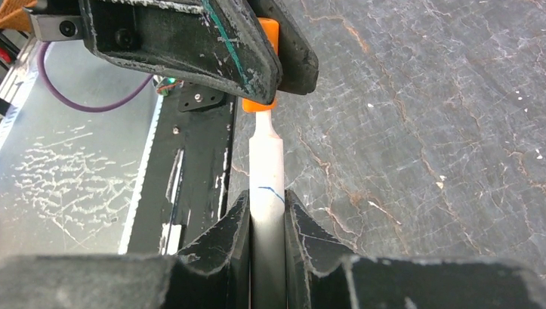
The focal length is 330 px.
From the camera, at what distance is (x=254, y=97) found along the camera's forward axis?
0.338 ft

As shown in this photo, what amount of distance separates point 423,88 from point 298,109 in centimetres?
13.3

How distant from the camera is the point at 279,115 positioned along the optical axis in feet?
1.27

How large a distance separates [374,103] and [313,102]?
0.224 ft

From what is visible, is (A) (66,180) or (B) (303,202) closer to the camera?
(B) (303,202)

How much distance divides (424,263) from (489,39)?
38.7 cm

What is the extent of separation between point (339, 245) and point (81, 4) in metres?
0.13

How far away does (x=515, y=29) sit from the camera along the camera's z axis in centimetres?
33.0

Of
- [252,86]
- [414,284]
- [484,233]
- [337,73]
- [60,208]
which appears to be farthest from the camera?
[60,208]

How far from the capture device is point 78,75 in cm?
60.3

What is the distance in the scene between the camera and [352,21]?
0.42 metres

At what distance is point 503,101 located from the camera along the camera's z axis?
11.73 inches

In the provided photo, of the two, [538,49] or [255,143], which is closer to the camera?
[255,143]

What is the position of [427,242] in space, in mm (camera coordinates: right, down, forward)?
(126, 71, 263)

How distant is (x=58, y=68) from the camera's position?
0.65m

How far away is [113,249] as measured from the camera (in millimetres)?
372

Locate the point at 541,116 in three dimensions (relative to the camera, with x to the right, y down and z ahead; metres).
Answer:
(0.232, -0.033, 0.279)

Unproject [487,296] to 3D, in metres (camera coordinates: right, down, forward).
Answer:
(0.021, 0.014, 0.031)

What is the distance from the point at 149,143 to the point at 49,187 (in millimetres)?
175

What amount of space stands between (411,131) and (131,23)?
268 millimetres

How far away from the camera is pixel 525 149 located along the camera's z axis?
10.68 inches

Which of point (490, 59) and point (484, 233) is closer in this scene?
point (484, 233)

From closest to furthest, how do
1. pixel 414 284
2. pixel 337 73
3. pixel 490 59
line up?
pixel 414 284 < pixel 490 59 < pixel 337 73
